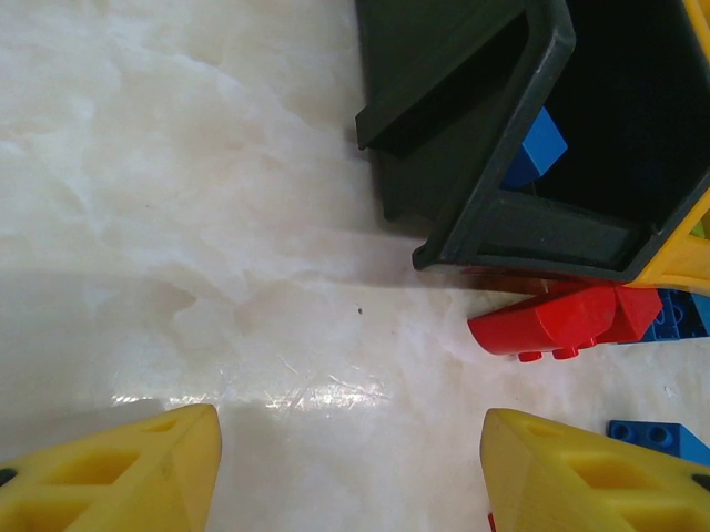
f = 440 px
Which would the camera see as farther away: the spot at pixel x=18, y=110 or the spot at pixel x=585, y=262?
The spot at pixel x=585, y=262 is further.

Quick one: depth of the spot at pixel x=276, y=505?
That's 0.121 metres.

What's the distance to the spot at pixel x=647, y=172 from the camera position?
Maybe 0.177 metres.

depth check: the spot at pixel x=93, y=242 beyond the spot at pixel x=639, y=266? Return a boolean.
false

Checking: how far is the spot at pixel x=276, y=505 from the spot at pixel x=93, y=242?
I'd say 0.086 metres.

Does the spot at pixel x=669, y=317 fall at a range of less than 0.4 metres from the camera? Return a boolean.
true

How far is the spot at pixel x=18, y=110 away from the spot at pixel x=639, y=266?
It's about 0.220 metres.

